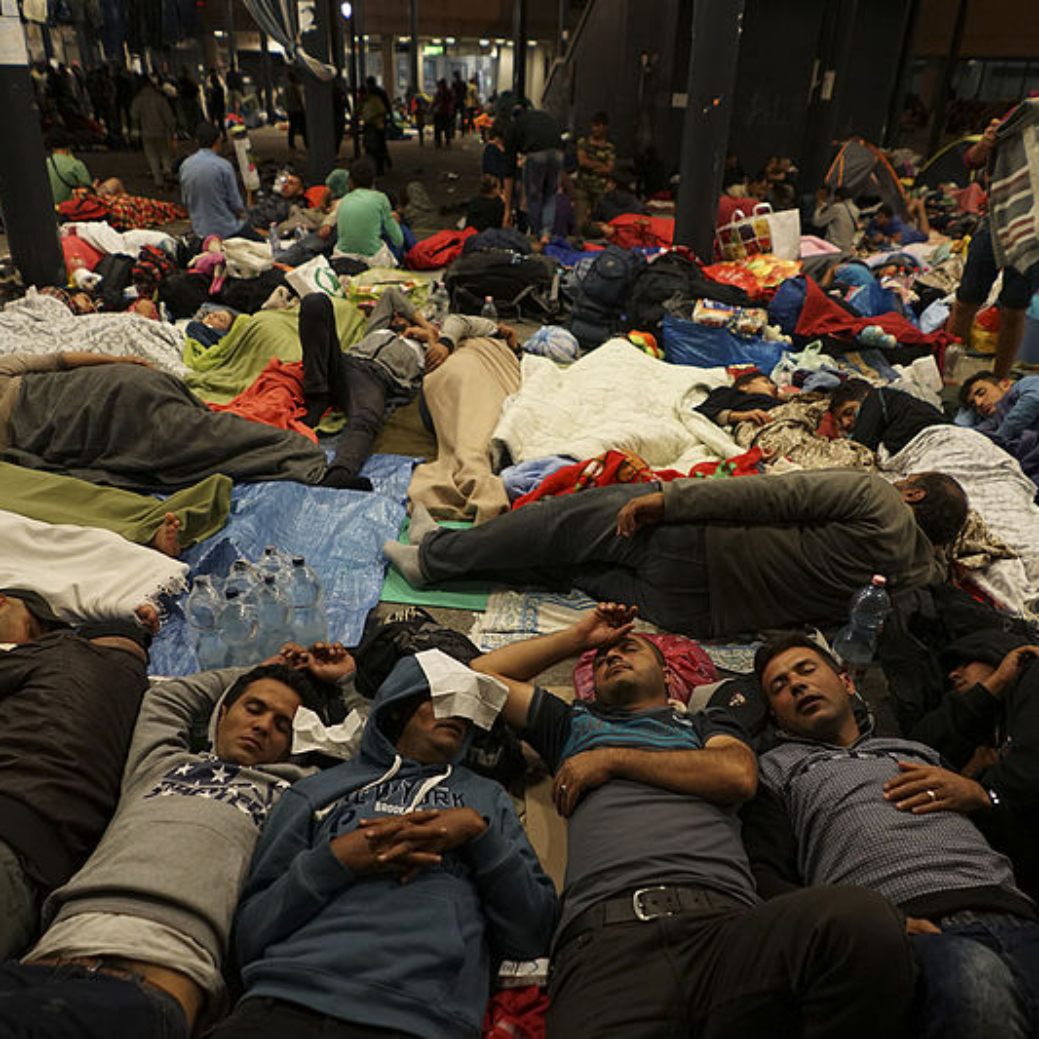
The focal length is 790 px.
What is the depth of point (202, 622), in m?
3.02
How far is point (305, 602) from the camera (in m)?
3.08
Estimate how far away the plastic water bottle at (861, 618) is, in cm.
301.0
